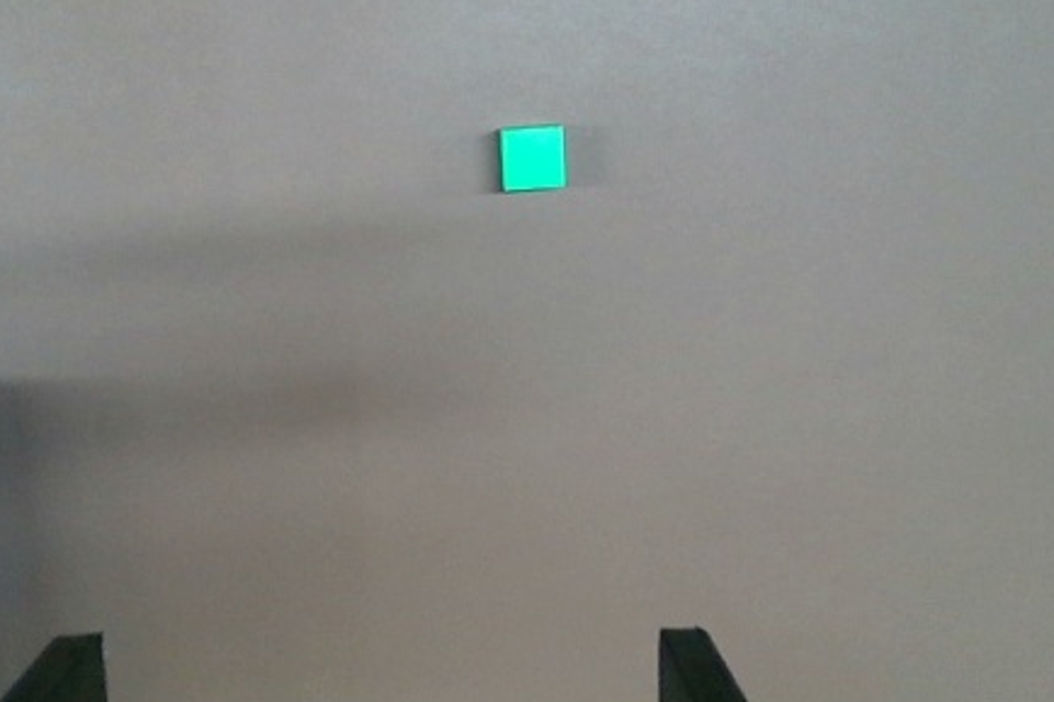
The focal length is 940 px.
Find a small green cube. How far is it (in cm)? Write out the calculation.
Position in the image: (533, 166)
Endpoints: (531, 127), (534, 191)
Apparent size = √((534 − 531)² + (191 − 127)²) = 64 px
Actual size ≈ 3.7 cm
Depth = focal length × actual size / apparent size = 940 × 3.7 / 64 = 54.3 cm
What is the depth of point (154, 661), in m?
0.649
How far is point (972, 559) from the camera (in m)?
0.613
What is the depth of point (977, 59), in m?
0.543
